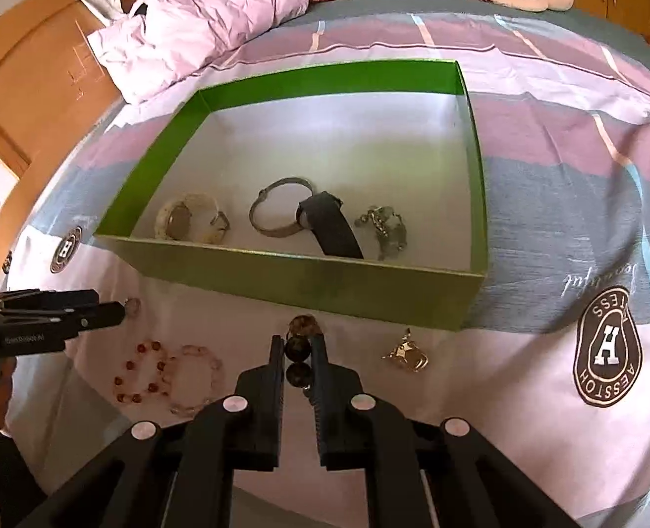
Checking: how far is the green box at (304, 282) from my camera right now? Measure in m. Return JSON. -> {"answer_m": 0.16}
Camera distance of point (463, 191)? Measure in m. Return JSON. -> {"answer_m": 0.22}
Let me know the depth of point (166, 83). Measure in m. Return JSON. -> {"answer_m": 0.51}
